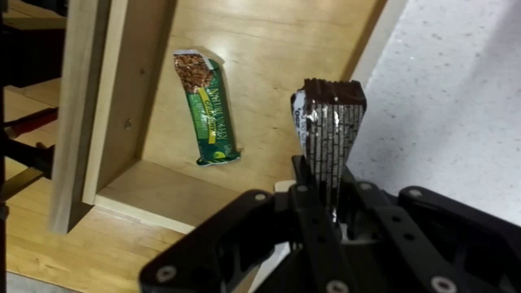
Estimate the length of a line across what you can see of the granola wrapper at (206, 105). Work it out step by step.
Physical size ≈ 13.3 cm
Edges: (194, 49), (220, 163)
Size in the image = sqrt((220 - 194)^2 + (163 - 49)^2) = 117 px
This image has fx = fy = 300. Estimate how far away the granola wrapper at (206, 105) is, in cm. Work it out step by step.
Distance from the camera = focal length * physical size / size in the image = 300 * 13.3 / 117 = 34.1 cm
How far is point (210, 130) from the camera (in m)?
0.339
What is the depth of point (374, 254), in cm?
8.9
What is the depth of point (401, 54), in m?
0.177
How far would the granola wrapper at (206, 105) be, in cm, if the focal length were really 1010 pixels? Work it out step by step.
Distance from the camera = focal length * physical size / size in the image = 1010 * 13.3 / 117 = 114.8 cm
